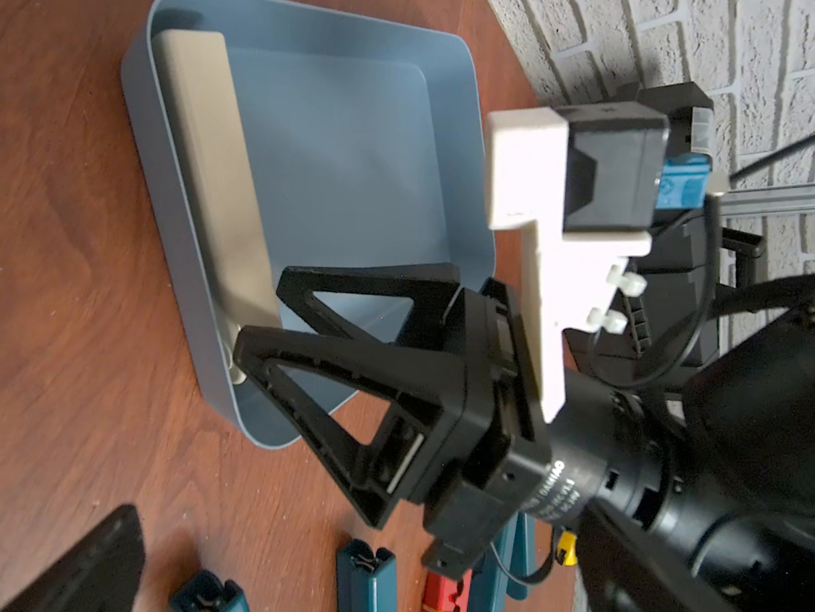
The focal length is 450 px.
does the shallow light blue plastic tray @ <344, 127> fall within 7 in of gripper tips No.
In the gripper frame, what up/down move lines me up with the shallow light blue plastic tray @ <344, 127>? Up 1.0 in.
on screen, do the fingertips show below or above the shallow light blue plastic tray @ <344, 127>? Below.
